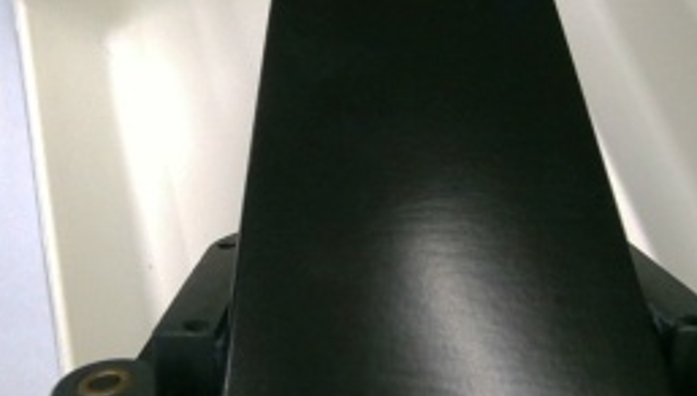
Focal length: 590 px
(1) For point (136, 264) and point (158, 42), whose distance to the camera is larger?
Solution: point (158, 42)
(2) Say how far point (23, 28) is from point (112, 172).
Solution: 5 cm
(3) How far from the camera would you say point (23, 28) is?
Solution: 19 cm
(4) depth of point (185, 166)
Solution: 20 cm
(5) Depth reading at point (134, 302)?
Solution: 18 cm
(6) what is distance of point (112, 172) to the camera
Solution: 19 cm
